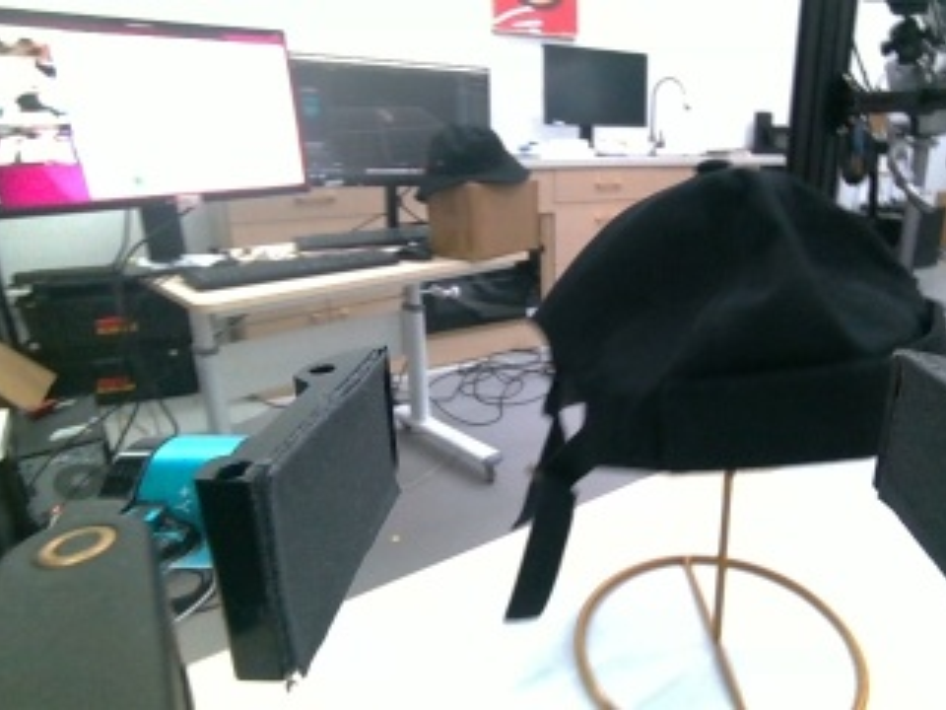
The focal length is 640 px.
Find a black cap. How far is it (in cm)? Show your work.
Position in the image: (465, 158)
Edges: (462, 126), (471, 179)
Size in pixels = √((471 − 462)² + (179 − 126)²) = 54 px
Physical size ≈ 12.6 cm
Distance from the camera = focal length × physical size ÷ size in pixels = 640 × 12.6 ÷ 54 = 149.3 cm
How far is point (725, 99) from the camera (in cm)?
387.3
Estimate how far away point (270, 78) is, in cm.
144.4
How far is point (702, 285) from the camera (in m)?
0.251
